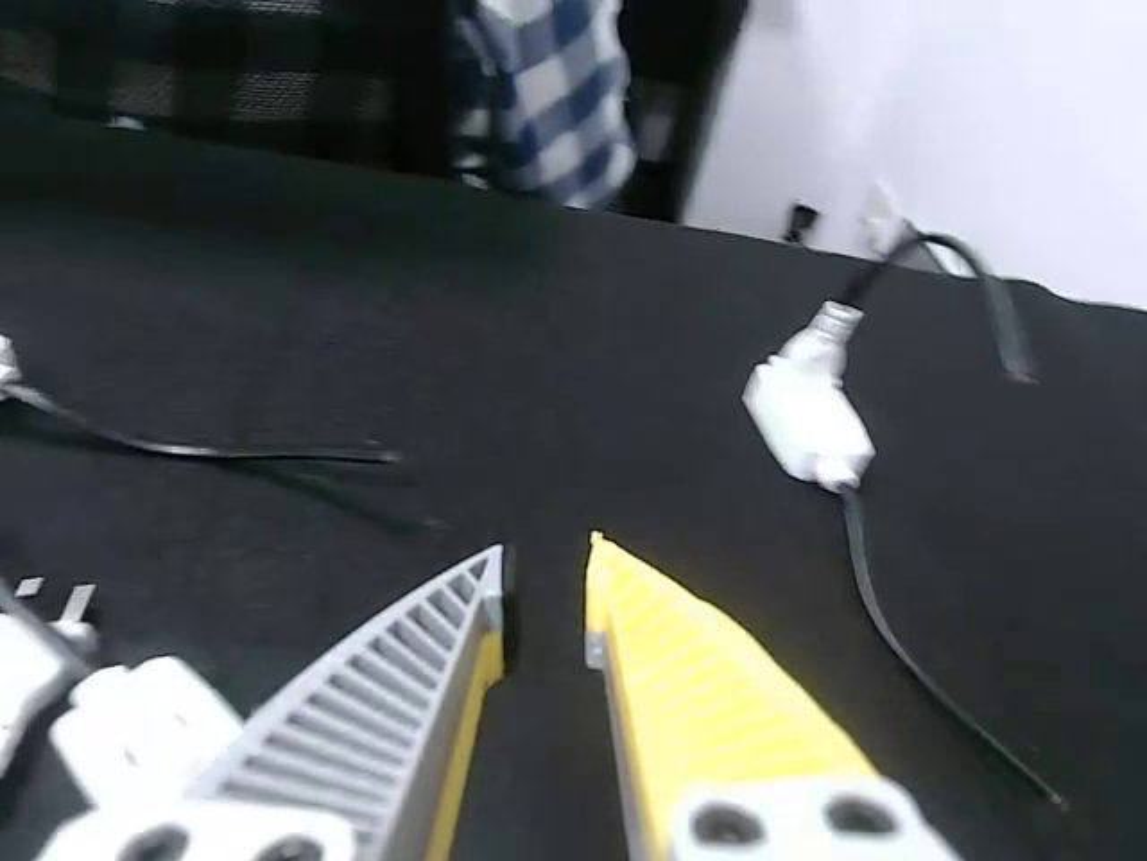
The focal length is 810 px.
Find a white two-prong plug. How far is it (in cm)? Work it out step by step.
Pixel: (810, 426)
Endpoints: (746, 404), (844, 395)
Span in the image = sqrt((844 - 746)**2 + (404 - 395)**2) = 98 px
Physical span ~ 3.8 cm
Distance = focal length * physical span / span in the image = 810 * 3.8 / 98 = 31.4 cm
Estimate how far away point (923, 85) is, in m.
1.343
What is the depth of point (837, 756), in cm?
8.1
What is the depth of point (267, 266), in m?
0.343
